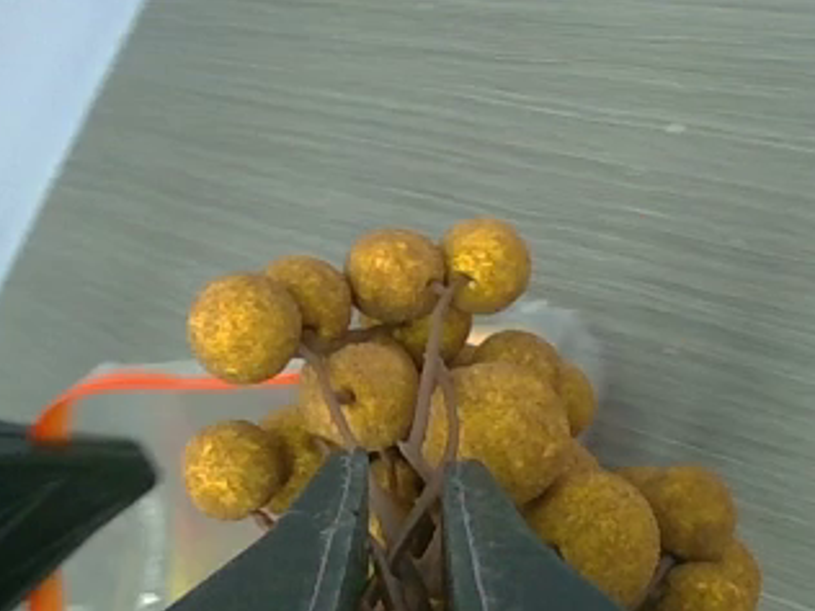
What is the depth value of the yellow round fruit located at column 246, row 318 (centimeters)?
19.8 centimeters

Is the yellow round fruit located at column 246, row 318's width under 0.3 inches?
No

